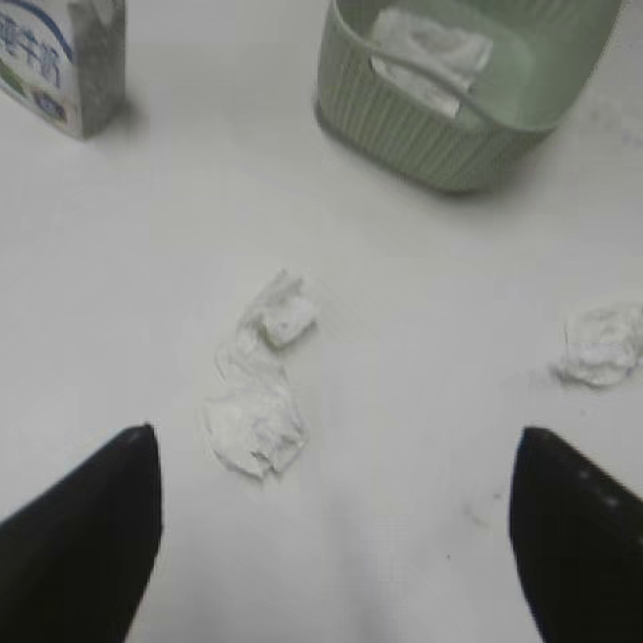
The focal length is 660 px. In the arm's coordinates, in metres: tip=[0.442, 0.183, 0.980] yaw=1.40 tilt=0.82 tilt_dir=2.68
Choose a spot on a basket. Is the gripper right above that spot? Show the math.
Basket: at (549, 40)
Going straight down, the gripper lands at: (196, 547)
Offset right in the image: about 0.216 m
Offset up in the image: about 0.345 m
Image right, in the arm's axes = (cos(yaw), sin(yaw)) = (cos(1.40), sin(1.40)) = (0.170, 0.985)
Image up, in the arm's axes = (-sin(yaw), cos(yaw)) = (-0.985, 0.170)
Move = offset right * image right + offset up * image up = 0.216 * (0.170, 0.985) + 0.345 * (-0.985, 0.170) = (-0.303, 0.271) m
Target = tip + move = (0.442, 0.183) + (-0.303, 0.271) = (0.139, 0.454) m
Length of the move = sqrt((-0.303)^2 + 0.271^2) = 0.407 m
Lined up (within 0.02 m)? 0.407 >= 0.02, so no
